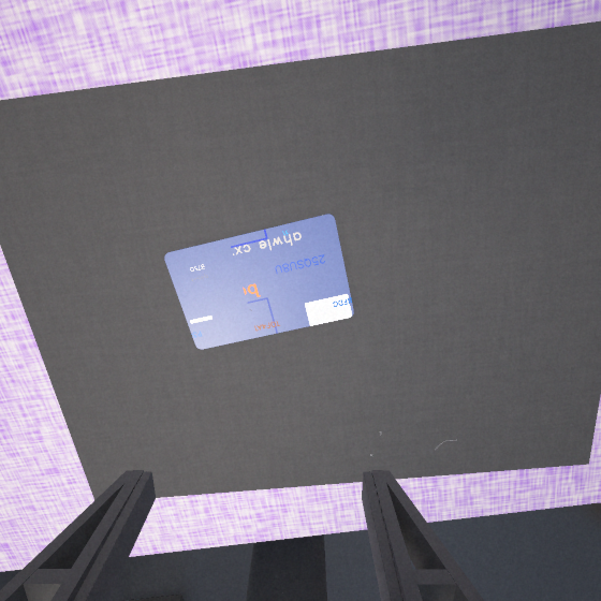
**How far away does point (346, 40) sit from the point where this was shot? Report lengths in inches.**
6.1 in.

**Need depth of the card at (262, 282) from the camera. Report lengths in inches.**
7.4 in.

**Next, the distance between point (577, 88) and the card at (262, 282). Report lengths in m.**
0.163 m.

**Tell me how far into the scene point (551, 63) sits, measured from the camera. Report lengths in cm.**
15.7 cm.

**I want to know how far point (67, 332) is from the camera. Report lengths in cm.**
20.0 cm.

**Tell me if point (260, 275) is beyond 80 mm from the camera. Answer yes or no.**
Yes.

